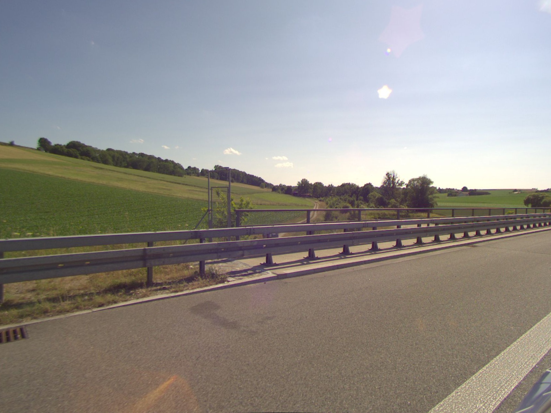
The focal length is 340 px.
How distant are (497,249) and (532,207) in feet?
52.6

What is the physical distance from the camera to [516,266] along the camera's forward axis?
318 inches

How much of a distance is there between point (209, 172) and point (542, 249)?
11102 mm

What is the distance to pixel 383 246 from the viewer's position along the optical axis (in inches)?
420

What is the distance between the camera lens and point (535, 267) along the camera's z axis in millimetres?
7801

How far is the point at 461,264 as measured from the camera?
8.31 metres

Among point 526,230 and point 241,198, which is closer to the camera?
point 241,198

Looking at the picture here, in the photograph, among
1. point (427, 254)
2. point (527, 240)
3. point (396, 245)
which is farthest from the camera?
point (527, 240)

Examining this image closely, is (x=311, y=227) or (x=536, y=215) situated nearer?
(x=311, y=227)

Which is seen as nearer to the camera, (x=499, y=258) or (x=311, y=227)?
(x=311, y=227)

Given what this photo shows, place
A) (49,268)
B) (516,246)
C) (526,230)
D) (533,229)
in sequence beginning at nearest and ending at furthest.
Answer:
(49,268), (516,246), (526,230), (533,229)

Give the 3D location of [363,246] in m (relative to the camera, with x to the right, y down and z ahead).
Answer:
(2.75, 1.20, 10.56)

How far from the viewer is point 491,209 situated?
18.6 metres

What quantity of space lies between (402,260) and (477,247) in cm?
448

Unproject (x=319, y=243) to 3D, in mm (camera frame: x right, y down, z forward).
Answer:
(1041, 836, 8116)

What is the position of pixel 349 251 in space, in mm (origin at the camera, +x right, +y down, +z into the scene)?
(2006, 1153, 9193)

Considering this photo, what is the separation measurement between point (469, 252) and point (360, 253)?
3774mm

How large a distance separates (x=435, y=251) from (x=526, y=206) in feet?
56.4

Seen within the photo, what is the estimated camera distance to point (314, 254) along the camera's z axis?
8.36 metres

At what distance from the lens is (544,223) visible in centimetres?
2409

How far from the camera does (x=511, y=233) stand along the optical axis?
16.0 meters

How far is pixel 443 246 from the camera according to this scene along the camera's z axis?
1112 cm

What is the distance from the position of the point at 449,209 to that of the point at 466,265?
7.92 metres
